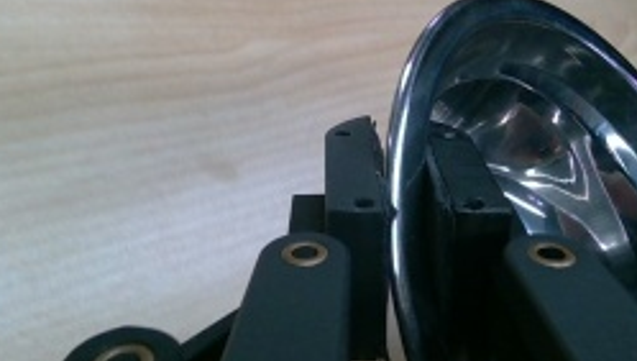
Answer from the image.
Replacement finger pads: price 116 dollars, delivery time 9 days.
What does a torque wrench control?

How tightly a bolt is turned

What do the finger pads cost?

116 dollars

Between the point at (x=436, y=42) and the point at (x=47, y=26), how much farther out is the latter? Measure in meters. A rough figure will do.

0.08 metres.

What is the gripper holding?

The gripper has the rim of a shiny metal bowl between its jaws.

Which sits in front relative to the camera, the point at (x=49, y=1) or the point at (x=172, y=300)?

The point at (x=172, y=300).

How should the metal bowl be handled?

Grip it firmly by the rim and keep it level so it doesn't slip or spill anything inside.

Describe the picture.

A black gripper with brass-coloured rings at its joints has its jaws on either side of a shiny metal bowl's rim, above a pale wood-grain surface.

